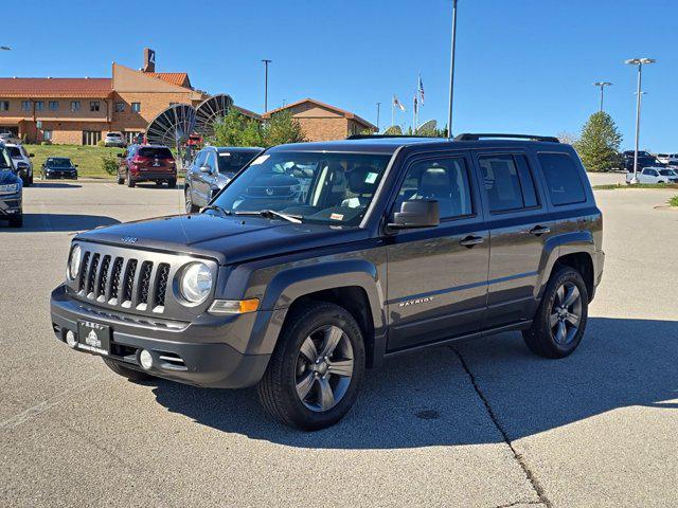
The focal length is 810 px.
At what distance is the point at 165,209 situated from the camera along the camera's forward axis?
74.6 feet

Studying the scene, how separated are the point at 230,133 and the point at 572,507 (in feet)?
150

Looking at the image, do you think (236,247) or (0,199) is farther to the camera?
(0,199)

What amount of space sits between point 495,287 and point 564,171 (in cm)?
164

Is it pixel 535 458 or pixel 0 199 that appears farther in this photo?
pixel 0 199

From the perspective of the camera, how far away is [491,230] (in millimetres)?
6113

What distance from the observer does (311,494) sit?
4.07m

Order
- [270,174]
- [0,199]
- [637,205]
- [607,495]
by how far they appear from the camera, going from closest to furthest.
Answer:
[607,495], [270,174], [0,199], [637,205]

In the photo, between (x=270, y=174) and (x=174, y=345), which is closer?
(x=174, y=345)

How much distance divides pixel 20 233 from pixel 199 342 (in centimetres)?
1257

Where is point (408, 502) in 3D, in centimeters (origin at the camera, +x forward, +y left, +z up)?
(400, -34, -123)

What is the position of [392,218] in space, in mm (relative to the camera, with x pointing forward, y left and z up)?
(5410, -358, 237)

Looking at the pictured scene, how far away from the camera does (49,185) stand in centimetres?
3584

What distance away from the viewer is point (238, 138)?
48250mm

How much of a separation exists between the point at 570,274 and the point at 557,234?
0.41 meters

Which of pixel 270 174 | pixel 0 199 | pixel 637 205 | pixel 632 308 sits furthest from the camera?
pixel 637 205

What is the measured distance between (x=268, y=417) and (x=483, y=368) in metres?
2.21

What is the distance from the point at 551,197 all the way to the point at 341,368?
2.83m

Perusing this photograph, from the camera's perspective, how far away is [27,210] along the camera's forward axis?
21.6 metres

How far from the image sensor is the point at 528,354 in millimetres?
7129

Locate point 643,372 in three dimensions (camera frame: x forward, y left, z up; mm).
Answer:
(6562, -2470, -958)

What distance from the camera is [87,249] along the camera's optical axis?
207 inches

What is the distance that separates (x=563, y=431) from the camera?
511cm
